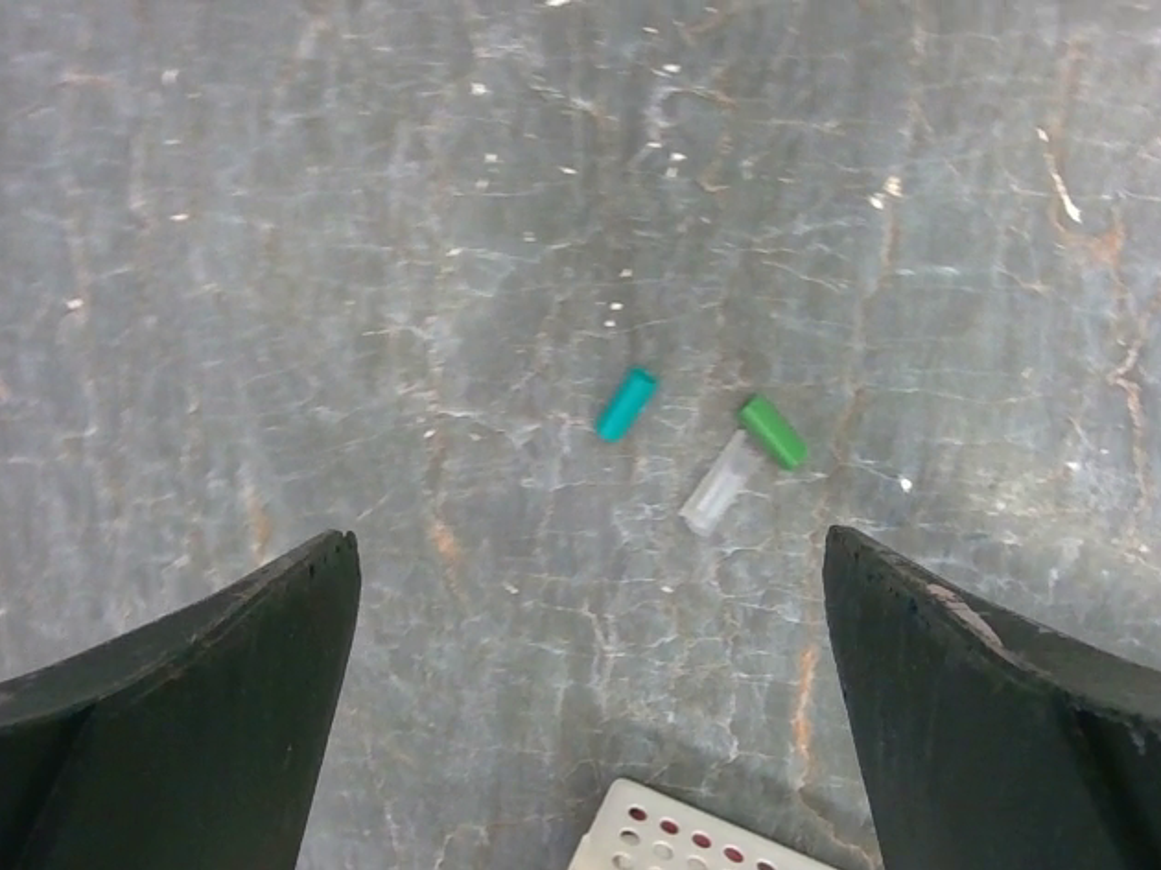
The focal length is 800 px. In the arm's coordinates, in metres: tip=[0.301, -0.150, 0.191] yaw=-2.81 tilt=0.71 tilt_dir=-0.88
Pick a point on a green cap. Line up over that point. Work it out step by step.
Green cap: at (762, 419)
Going straight down, the gripper lands at: (724, 393)
Gap right in the picture ≈ 0.015 m
Gap up in the picture ≈ -0.007 m
Picture right, in the arm's axes = (cos(yaw), sin(yaw)) = (cos(-2.81), sin(-2.81)) = (-0.946, -0.326)
Picture up, in the arm's axes = (-sin(yaw), cos(yaw)) = (0.326, -0.946)
Move = gap right * picture right + gap up * picture up = 0.015 * (-0.946, -0.326) + (-0.007) * (0.326, -0.946) = (-0.016, 0.002) m
New position = tip + move = (0.301, -0.150) + (-0.016, 0.002) = (0.285, -0.148) m
Length of the move = sqrt((-0.016)^2 + 0.002^2) = 0.016 m
Already lined up (within 0.02 m)? 0.016 < 0.02, so yes
